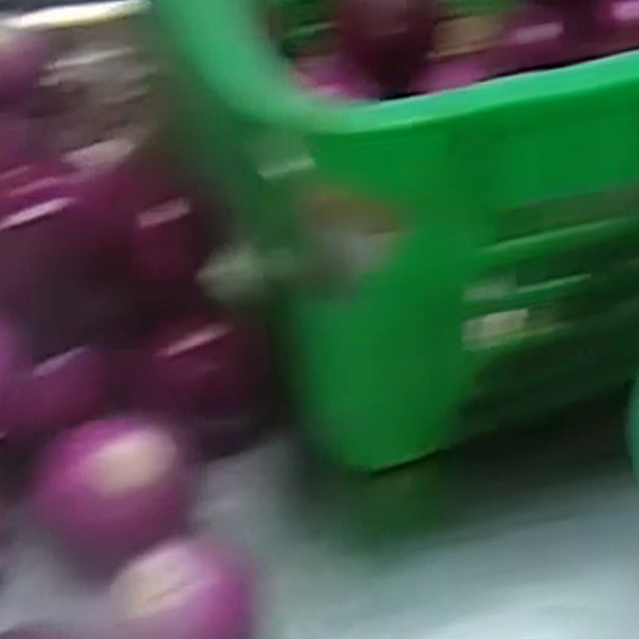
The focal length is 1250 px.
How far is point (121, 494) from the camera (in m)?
0.658
